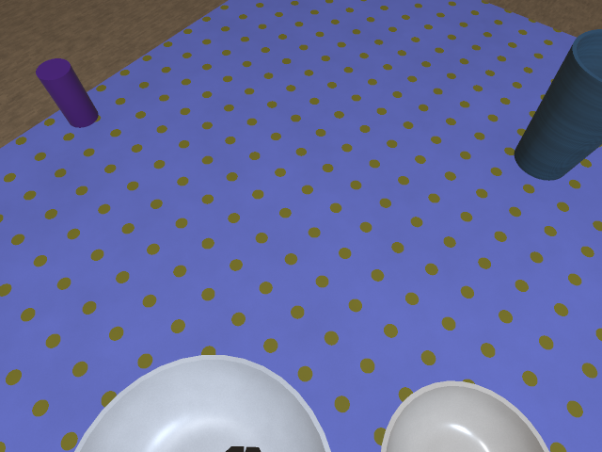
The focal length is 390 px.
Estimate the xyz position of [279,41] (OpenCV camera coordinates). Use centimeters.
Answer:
(-2.5, -22.0, 46.9)

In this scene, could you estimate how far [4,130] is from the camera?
164.5 centimetres

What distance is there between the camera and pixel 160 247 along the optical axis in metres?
0.329

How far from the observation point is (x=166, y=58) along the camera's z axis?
451 mm

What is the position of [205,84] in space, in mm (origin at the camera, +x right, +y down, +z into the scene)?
(-105, -155, 430)

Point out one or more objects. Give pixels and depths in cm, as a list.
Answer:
- cylinder (67, 92): 36.0 cm
- cup (566, 114): 30.6 cm

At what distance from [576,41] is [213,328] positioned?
1.139 ft

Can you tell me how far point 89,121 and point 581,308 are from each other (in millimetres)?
473

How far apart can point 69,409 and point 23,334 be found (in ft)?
0.228

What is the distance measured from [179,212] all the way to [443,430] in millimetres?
265

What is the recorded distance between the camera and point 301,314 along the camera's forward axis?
301 mm

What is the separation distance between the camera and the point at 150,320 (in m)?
0.298

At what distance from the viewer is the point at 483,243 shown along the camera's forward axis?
33.5cm

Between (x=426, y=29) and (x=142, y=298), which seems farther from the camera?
(x=426, y=29)

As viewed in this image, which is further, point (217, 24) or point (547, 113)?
point (217, 24)

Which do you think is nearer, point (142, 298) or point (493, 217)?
point (142, 298)

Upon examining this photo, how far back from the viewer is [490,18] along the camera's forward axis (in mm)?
497

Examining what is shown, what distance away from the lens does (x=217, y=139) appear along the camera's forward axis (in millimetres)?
390
